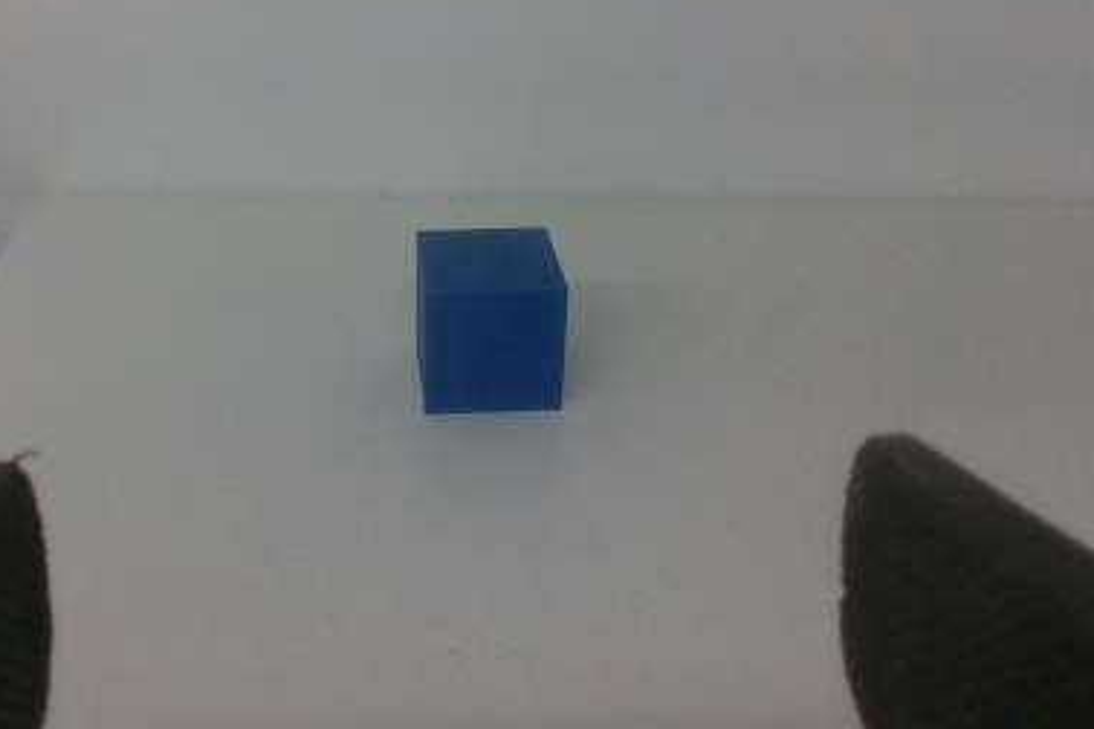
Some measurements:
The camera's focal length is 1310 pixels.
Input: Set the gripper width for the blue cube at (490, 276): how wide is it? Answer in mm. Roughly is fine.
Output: 51 mm
